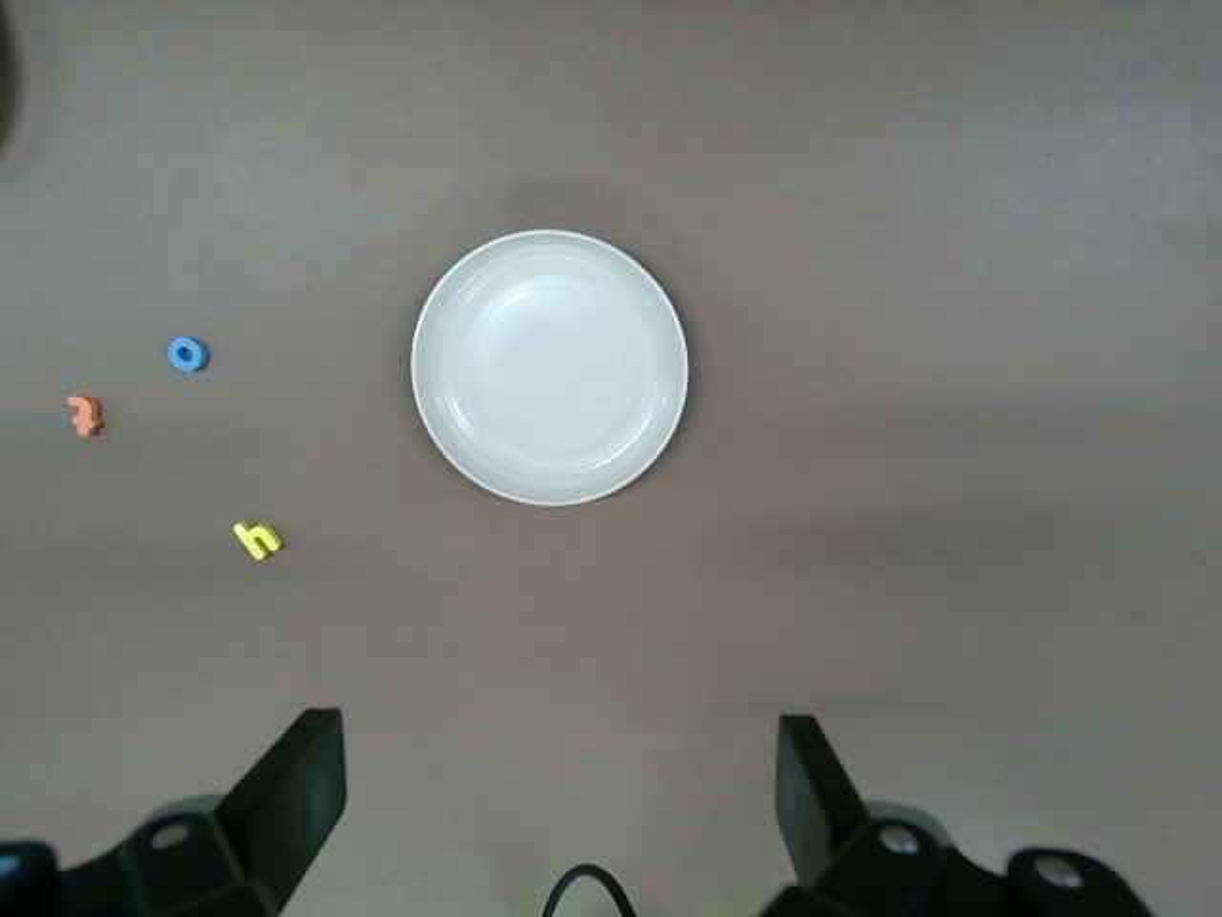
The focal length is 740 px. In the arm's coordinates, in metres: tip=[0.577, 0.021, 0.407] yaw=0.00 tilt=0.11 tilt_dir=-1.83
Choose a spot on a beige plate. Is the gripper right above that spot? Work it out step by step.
Beige plate: at (552, 367)
Going straight down, the gripper lands at: (611, 420)
Error right in the image: about -0.043 m
Error up in the image: about 0.041 m
Image right, in the arm's axes = (cos(yaw), sin(yaw)) = (cos(0.00), sin(0.00)) = (1.000, 0.000)
Image up, in the arm's axes = (-sin(yaw), cos(yaw)) = (0.000, 1.000)
Move = error right * image right + error up * image up = -0.043 * (1.000, 0.000) + 0.041 * (0.000, 1.000) = (-0.043, 0.041) m
Target = tip + move = (0.577, 0.021) + (-0.043, 0.041) = (0.534, 0.062) m
Length of the move = sqrt((-0.043)^2 + 0.041^2) = 0.059 m
Lined up (within 0.02 m)? 0.059 >= 0.02, so no
